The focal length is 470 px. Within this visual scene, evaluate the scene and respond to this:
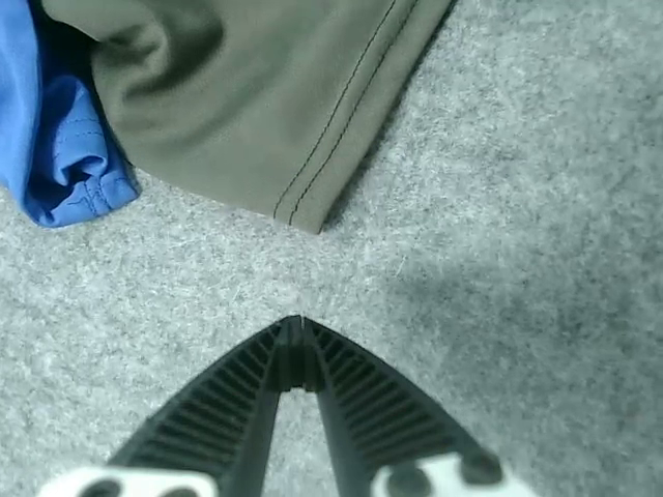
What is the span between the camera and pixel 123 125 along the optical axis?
0.647ft

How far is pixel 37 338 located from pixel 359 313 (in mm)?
146

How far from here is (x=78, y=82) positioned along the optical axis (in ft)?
0.65

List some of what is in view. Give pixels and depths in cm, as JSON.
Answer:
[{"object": "dark olive shirt", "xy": [260, 93], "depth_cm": 18.6}]

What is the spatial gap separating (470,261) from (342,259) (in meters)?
0.05

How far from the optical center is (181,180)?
0.19 meters

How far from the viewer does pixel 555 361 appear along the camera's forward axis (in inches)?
6.52

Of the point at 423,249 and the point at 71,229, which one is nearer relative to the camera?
the point at 423,249

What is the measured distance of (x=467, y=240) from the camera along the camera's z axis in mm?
175

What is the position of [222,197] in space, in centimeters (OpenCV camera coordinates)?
(-4.3, -2.1, 18.6)

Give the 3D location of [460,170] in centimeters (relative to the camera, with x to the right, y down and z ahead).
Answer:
(5.0, -3.0, 17.8)

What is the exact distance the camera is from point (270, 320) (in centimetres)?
18.8

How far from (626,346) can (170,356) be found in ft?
0.57

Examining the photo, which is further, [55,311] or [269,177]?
[55,311]

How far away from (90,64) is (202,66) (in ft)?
0.16

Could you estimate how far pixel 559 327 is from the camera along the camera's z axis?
16.6 cm

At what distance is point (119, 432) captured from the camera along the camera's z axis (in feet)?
0.65

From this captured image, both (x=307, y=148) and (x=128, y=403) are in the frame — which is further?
(x=128, y=403)
